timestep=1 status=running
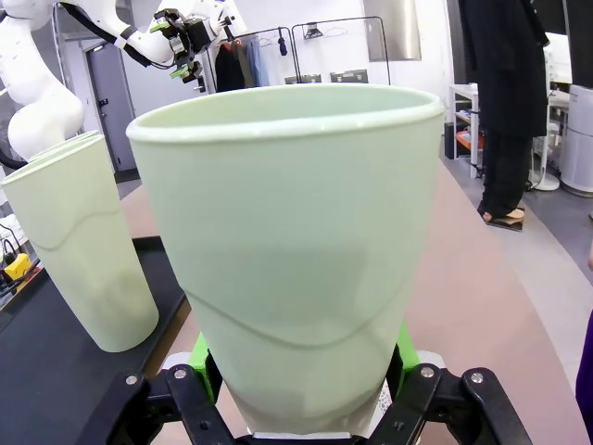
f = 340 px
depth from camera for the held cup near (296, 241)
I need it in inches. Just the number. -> 2.4
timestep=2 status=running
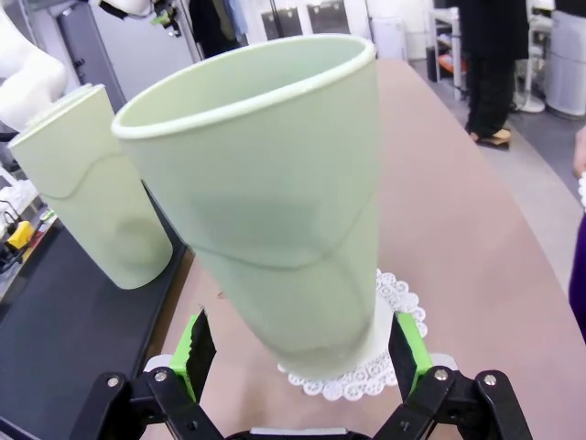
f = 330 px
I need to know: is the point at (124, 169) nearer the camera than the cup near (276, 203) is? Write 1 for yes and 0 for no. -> 0
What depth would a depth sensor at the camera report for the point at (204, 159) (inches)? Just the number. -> 2.8
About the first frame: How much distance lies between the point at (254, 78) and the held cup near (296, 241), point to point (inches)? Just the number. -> 147.5
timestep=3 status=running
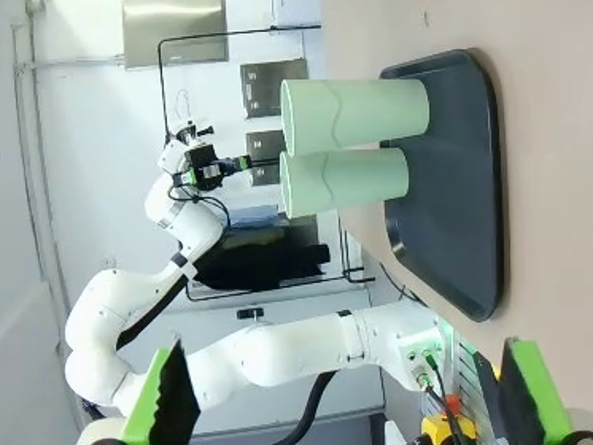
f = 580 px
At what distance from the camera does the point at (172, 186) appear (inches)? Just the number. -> 44.3
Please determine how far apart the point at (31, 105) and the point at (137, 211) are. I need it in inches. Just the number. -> 46.0
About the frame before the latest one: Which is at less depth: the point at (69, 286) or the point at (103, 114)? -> point at (103, 114)
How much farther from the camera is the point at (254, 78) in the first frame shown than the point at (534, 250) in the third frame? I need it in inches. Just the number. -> 115.7
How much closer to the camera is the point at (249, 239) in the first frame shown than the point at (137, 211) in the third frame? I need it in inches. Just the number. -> 169.9
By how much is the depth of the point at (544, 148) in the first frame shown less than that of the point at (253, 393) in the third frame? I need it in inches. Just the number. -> 96.7
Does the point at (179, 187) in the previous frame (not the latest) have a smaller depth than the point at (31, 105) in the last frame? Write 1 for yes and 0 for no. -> 1
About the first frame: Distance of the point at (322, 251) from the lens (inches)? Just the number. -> 2.5
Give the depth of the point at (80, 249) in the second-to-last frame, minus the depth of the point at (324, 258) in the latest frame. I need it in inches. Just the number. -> -163.2
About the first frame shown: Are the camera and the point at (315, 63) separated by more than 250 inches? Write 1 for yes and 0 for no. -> 0
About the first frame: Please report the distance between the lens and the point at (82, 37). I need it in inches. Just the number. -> 111.7
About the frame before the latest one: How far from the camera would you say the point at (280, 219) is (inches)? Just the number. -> 3.3
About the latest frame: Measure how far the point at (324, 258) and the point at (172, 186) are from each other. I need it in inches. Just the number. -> 133.8
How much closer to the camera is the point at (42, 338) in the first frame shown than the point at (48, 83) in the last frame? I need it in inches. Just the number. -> 153.3
